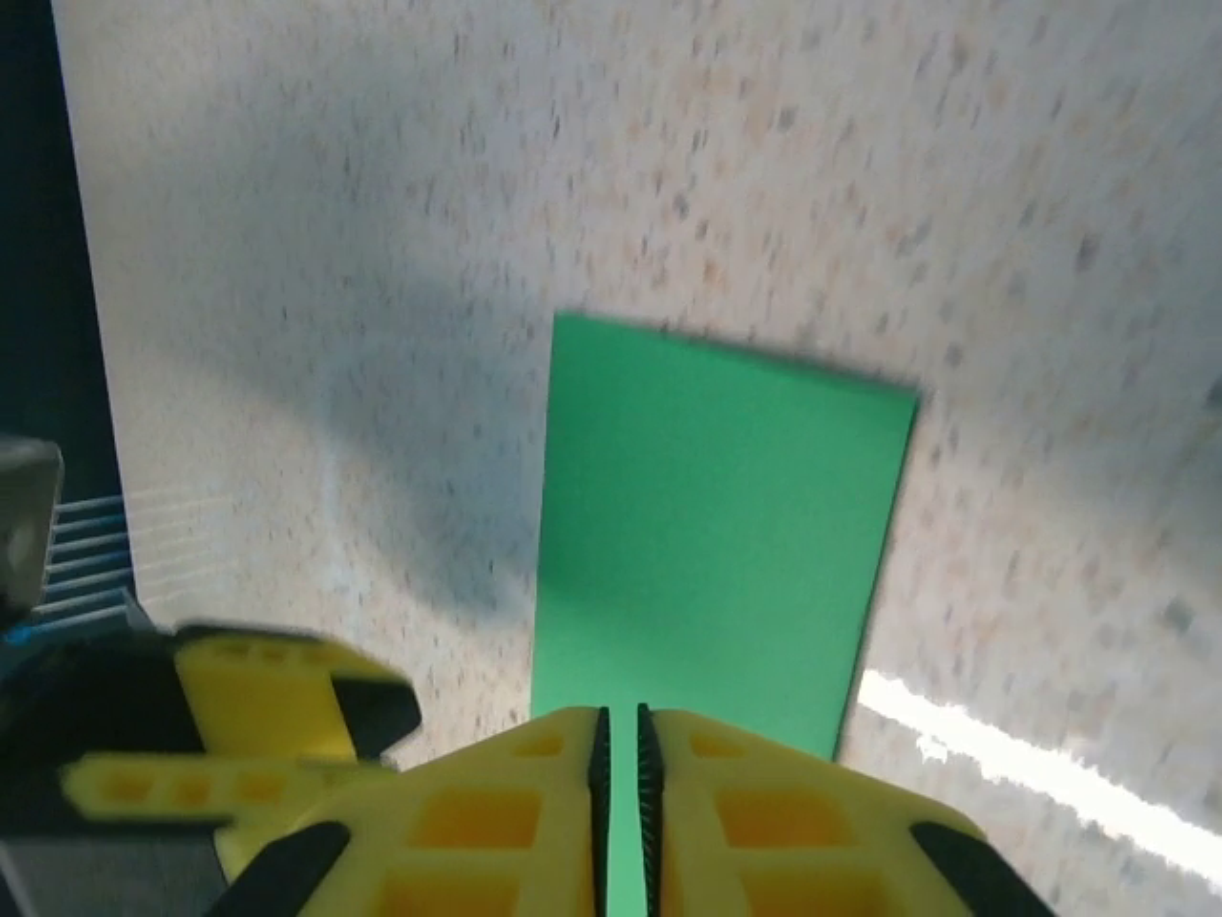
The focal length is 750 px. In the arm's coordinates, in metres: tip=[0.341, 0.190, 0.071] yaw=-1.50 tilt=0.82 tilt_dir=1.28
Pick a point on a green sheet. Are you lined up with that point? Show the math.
Green sheet: pixel (718, 478)
Where the gripper would land, going straight down: (876, 600)
Error right in the picture ≈ -0.037 m
Error up in the picture ≈ 0.018 m
Picture right, in the arm's axes = (cos(yaw), sin(yaw)) = (cos(-1.50), sin(-1.50)) = (0.071, -0.997)
Picture up, in the arm's axes = (-sin(yaw), cos(yaw)) = (0.997, 0.071)
Move = error right × picture right + error up × picture up = -0.037 × (0.071, -0.997) + 0.018 × (0.997, 0.071) = (0.015, 0.038) m
Target = tip + move = (0.341, 0.190) + (0.015, 0.038) = (0.356, 0.228) m
Distance to move = √(0.015² + 0.038²) = 0.041 m
Lined up (within 0.02 m)? 0.041 ≥ 0.02, so no
